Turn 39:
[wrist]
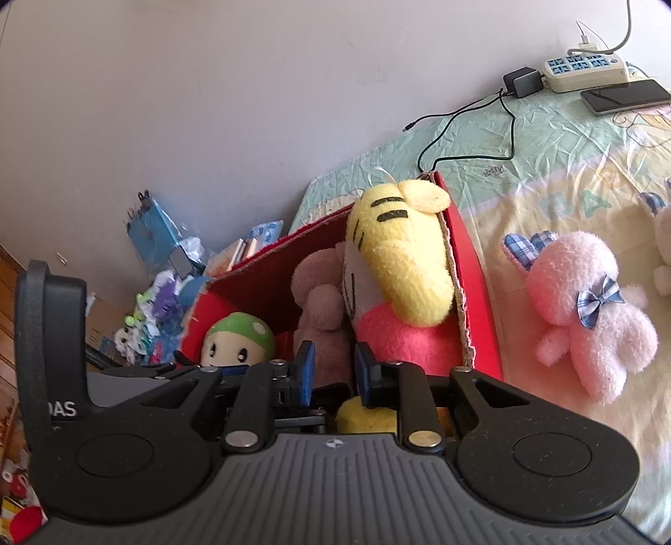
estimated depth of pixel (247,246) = 71 centimetres
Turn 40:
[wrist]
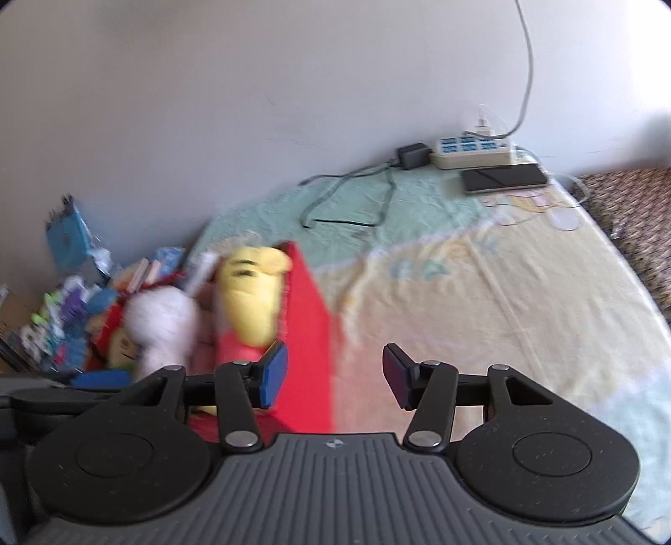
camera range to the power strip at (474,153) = 54 centimetres
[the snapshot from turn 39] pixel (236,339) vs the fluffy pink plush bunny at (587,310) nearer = The fluffy pink plush bunny at (587,310)
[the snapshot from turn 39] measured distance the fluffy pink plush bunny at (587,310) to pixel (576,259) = 4 centimetres
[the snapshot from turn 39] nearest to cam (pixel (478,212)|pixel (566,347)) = Pixel (566,347)
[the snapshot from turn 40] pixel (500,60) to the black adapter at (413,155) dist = 31 centimetres
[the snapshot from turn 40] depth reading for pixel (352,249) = 50 centimetres
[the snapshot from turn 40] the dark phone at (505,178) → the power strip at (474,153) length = 9 centimetres
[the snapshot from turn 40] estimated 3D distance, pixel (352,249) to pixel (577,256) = 34 centimetres
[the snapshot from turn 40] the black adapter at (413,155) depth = 61 centimetres
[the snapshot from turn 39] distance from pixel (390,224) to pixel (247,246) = 60 centimetres
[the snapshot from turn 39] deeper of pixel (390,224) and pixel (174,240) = Pixel (174,240)
